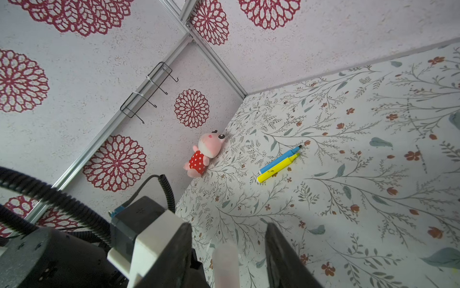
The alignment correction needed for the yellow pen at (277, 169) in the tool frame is 12.4 cm right and 15.0 cm down.
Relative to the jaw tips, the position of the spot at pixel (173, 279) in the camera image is lower.
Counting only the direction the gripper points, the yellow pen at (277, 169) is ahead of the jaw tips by 25.9 cm.
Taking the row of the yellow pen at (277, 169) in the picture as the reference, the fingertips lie below it.
